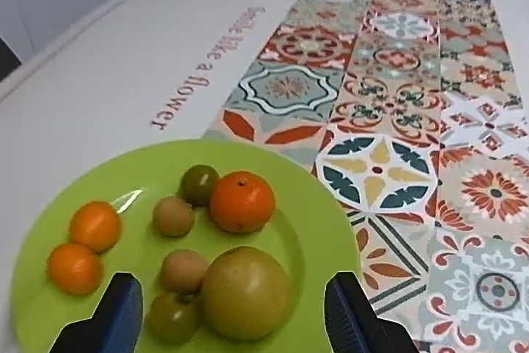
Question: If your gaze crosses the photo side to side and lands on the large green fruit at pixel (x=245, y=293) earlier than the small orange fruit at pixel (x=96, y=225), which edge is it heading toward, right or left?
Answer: Left

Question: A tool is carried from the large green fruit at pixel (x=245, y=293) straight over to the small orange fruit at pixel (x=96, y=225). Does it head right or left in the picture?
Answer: Left

